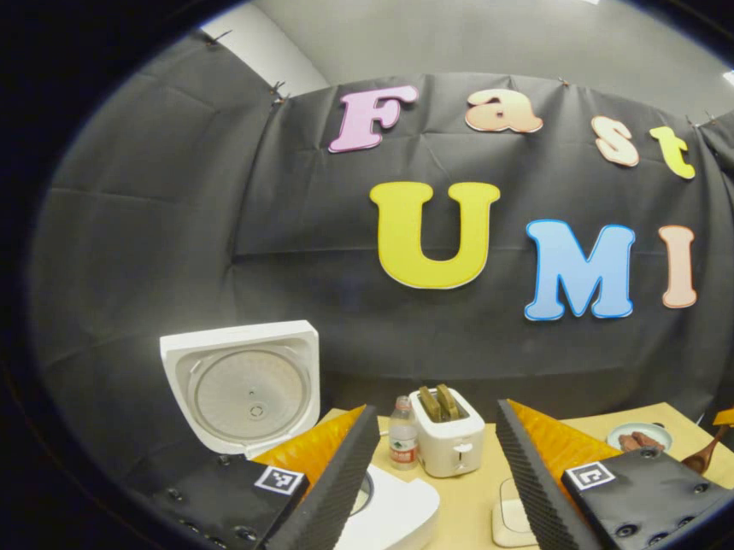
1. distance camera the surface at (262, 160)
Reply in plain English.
The surface at (262, 160) appears at a camera distance of 92.4 centimeters.
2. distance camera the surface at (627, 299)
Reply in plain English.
The surface at (627, 299) appears at a camera distance of 52.9 centimeters.
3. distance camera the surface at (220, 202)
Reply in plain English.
The surface at (220, 202) appears at a camera distance of 82.9 centimeters.
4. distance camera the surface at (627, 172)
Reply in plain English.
The surface at (627, 172) appears at a camera distance of 51.4 centimeters.
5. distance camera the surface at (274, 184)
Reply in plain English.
The surface at (274, 184) appears at a camera distance of 89.8 centimeters.
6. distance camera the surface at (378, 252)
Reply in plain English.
The surface at (378, 252) appears at a camera distance of 76.7 centimeters.
